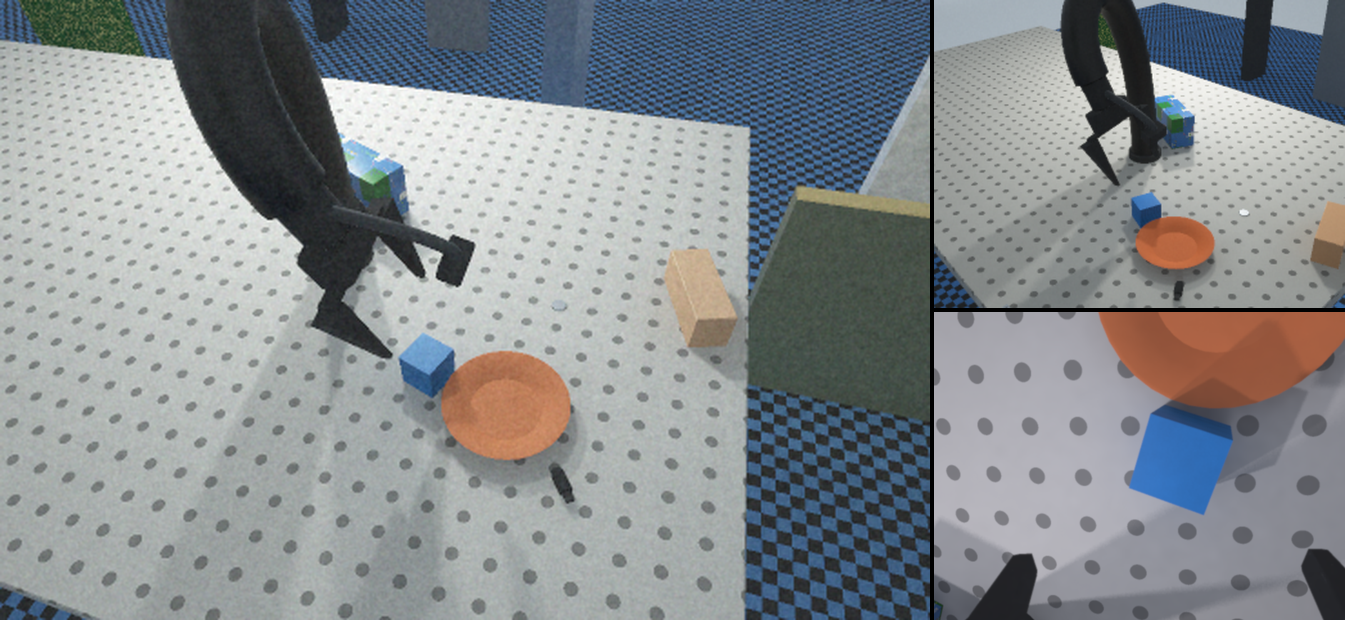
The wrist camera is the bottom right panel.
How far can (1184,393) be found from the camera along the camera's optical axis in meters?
0.212

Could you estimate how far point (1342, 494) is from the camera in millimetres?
223

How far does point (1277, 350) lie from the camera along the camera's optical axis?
0.651 feet

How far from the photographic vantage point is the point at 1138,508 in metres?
0.265

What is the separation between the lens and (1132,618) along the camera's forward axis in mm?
299

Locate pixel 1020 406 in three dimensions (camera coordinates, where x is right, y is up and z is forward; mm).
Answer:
(-97, 49, 264)

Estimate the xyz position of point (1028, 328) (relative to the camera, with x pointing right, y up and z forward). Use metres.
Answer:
(-0.084, 0.104, 0.244)

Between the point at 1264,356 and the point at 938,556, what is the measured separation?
0.355 meters

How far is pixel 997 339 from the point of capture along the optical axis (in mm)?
252

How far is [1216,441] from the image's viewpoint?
184 millimetres

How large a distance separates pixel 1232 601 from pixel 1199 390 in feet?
0.582

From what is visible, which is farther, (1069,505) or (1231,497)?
(1069,505)

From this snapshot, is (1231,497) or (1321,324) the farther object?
(1231,497)

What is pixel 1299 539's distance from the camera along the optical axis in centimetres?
24.0

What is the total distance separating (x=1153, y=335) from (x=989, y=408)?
151mm

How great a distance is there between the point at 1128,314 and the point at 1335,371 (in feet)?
0.454

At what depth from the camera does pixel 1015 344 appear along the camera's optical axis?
25.0cm

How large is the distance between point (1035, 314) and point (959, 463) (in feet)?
0.497

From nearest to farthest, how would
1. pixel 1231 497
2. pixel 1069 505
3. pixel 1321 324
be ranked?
pixel 1321 324 < pixel 1231 497 < pixel 1069 505

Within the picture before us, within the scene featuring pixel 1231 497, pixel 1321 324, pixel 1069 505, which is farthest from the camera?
pixel 1069 505

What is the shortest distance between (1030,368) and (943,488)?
15.1cm

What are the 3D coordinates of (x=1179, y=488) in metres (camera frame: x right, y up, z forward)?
(0.024, -0.013, 0.198)
